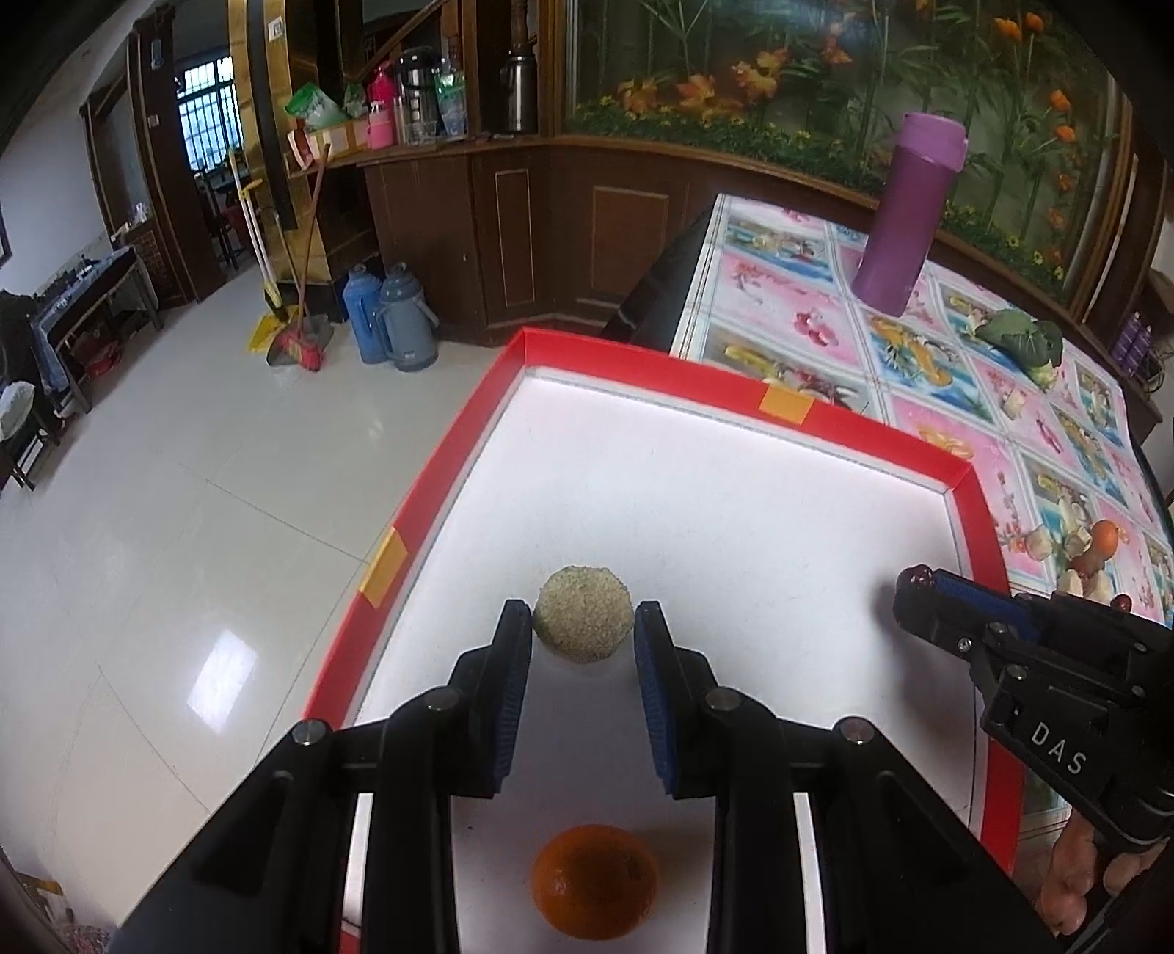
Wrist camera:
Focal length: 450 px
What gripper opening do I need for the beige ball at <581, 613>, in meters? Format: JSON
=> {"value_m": 0.027}
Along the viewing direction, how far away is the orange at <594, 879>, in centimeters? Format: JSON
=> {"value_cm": 8.1}
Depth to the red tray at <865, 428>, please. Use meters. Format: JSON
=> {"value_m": 0.196}
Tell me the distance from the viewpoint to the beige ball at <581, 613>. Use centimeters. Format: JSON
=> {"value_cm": 11.7}
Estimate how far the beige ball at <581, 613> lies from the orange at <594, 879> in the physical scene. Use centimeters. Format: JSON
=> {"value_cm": 7.2}
